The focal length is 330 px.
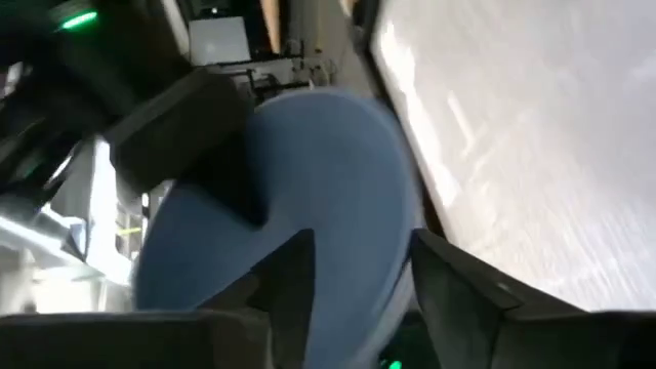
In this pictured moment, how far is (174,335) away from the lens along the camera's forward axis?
0.04 meters

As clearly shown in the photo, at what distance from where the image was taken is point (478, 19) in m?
0.32

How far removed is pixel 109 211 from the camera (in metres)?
2.65

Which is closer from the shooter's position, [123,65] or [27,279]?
[123,65]

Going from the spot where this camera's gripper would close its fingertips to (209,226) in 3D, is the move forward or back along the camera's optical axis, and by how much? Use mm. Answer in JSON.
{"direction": "forward", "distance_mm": 65}

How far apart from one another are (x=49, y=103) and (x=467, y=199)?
396 millimetres

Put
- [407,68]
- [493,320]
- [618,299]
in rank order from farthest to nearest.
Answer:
[407,68]
[618,299]
[493,320]

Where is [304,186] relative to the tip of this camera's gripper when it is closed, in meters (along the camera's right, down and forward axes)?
(-0.024, -0.020, 0.059)

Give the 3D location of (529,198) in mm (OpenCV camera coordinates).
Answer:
(180, 9, 300)

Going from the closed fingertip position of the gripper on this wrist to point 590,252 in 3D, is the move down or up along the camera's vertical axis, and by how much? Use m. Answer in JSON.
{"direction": "down", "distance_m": 0.029}

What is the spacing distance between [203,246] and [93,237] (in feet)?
9.77

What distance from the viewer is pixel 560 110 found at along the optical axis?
0.25 metres

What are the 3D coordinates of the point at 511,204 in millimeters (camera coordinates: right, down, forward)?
(178, 16, 326)

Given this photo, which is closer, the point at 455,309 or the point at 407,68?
the point at 455,309

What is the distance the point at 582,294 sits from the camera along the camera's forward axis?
0.850 ft

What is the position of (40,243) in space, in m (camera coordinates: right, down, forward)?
(-1.943, 0.368, 2.190)

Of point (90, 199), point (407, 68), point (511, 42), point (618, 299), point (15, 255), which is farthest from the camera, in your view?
point (90, 199)

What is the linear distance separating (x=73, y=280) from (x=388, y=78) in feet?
9.39

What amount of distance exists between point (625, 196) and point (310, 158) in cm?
20.7

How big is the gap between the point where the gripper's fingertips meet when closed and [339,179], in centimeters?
5.4

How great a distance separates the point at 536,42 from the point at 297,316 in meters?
0.29

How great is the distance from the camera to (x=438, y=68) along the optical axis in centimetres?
41.8

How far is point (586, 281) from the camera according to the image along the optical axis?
25.4cm

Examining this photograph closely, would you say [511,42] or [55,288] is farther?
[55,288]

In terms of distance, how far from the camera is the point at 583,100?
22.8cm

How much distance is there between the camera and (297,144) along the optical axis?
0.544ft

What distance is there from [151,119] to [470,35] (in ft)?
1.08
